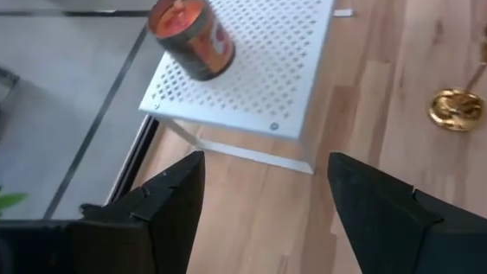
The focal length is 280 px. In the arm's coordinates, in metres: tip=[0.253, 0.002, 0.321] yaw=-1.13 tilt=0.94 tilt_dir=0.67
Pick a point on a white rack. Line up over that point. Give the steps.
White rack: at (265, 66)
Spot straight below the gripper: (323, 255)
Offset right in the picture: about -0.030 m
Offset up in the picture: about 0.195 m
Picture right, in the arm's axes = (cos(yaw), sin(yaw)) = (cos(-1.13), sin(-1.13)) = (0.427, -0.904)
Picture up, in the arm's axes = (-sin(yaw), cos(yaw)) = (0.904, 0.427)
Move = offset right * picture right + offset up * picture up = -0.030 * (0.427, -0.904) + 0.195 * (0.904, 0.427) = (0.163, 0.110) m
New position = tip + move = (0.253, 0.002) + (0.163, 0.110) = (0.416, 0.112) m
Distance to move = sqrt(0.163^2 + 0.110^2) = 0.197 m
Already lined up (within 0.02 m)? 0.197 >= 0.02, so no
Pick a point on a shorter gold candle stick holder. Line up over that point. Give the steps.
Shorter gold candle stick holder: at (463, 100)
Spot straight below the gripper: (323, 255)
Offset right in the picture: about 0.216 m
Offset up in the picture: about 0.180 m
Picture right, in the arm's axes = (cos(yaw), sin(yaw)) = (cos(-1.13), sin(-1.13)) = (0.427, -0.904)
Picture up, in the arm's axes = (-sin(yaw), cos(yaw)) = (0.904, 0.427)
Move = offset right * picture right + offset up * picture up = 0.216 * (0.427, -0.904) + 0.180 * (0.904, 0.427) = (0.255, -0.118) m
New position = tip + move = (0.253, 0.002) + (0.255, -0.118) = (0.508, -0.116) m
Distance to move = sqrt(0.255^2 + (-0.118)^2) = 0.281 m
Already lined up (within 0.02 m)? 0.281 >= 0.02, so no
